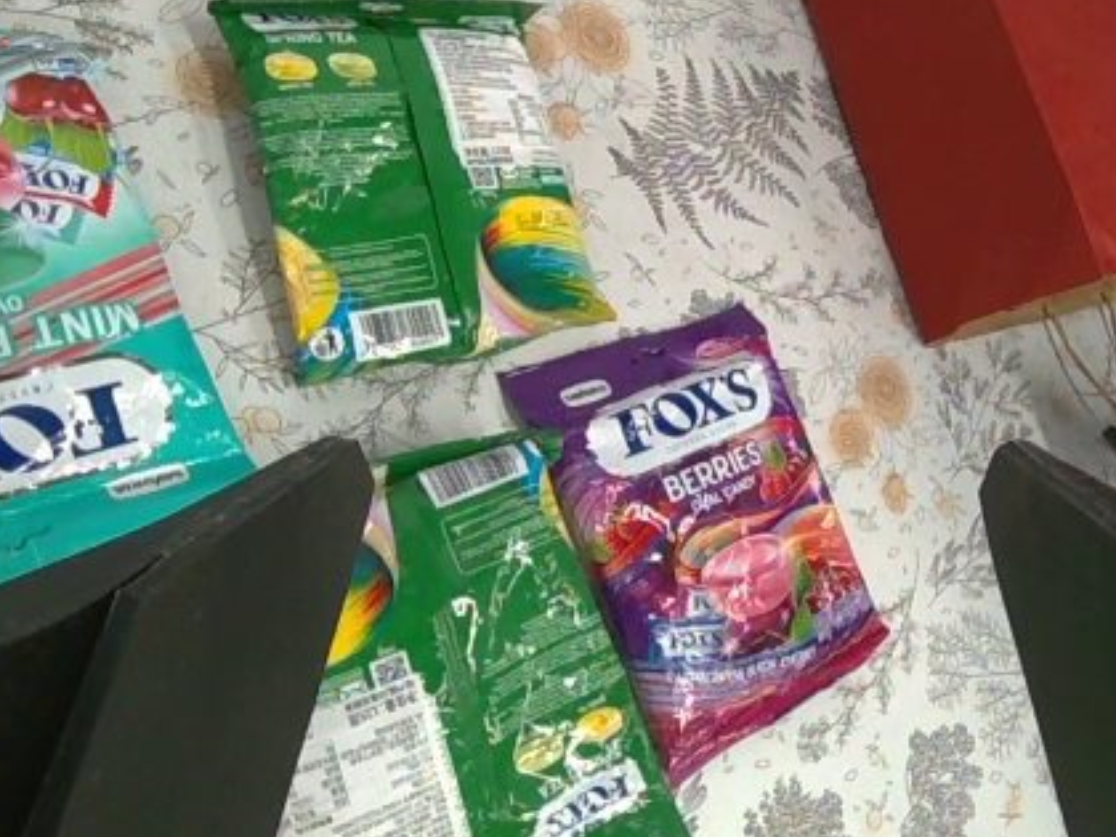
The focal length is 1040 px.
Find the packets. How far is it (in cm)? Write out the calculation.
Pixel: (694, 737)
Endpoints: (624, 338), (785, 714)
Apparent span = √((785 − 624)² + (714 − 338)²) = 409 px
Actual span ≈ 17.4 cm
Distance = focal length × actual span ÷ apparent span = 1040 × 17.4 ÷ 409 = 44.2 cm
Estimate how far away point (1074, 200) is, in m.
0.507
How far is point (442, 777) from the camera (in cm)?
32.8
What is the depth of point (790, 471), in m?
0.468
